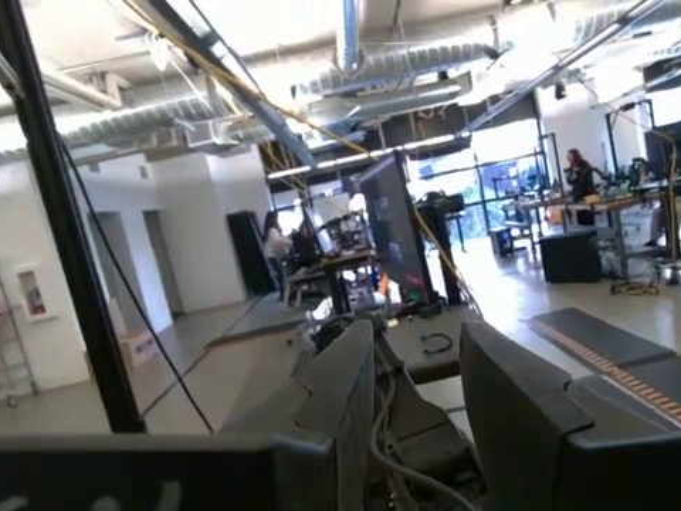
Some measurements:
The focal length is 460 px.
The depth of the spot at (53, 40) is 163 inches.
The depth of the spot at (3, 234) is 201 inches.
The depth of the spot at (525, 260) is 242 inches.
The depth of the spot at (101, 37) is 166 inches.
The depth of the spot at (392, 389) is 19 inches.
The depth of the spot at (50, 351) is 205 inches.
